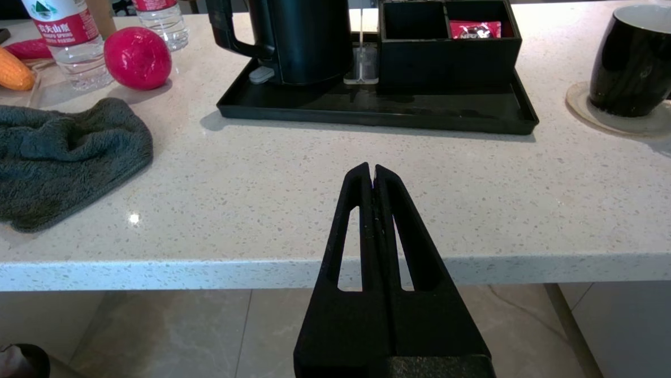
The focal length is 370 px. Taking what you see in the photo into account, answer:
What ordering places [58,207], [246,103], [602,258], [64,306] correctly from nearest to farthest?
1. [602,258]
2. [58,207]
3. [246,103]
4. [64,306]

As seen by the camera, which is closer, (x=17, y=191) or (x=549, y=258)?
(x=549, y=258)

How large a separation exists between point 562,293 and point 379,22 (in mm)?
1100

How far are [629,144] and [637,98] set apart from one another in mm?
56

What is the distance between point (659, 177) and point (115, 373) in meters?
1.35

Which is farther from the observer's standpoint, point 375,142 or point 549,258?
point 375,142

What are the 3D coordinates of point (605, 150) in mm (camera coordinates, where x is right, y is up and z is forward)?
(281, 40, 376)

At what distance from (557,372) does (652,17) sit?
0.97 meters

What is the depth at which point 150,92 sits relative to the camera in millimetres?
509

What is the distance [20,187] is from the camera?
36.6cm

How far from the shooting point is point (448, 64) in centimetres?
45.7

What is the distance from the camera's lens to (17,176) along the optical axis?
14.80 inches

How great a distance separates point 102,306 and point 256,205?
1.23 metres

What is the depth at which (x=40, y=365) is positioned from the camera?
2.631ft

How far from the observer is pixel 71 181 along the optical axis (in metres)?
0.37

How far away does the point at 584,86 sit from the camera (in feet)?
1.53

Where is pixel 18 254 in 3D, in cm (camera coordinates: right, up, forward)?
(-26.7, -5.5, 31.2)

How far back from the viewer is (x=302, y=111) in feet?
1.40

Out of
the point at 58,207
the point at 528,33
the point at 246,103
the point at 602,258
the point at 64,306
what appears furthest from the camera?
the point at 64,306

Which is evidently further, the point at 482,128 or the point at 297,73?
the point at 297,73

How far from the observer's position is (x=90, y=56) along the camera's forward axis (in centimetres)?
50.1

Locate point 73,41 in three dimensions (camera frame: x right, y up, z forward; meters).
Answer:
(-0.335, 0.188, 0.477)

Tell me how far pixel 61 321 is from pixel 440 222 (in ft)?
4.29
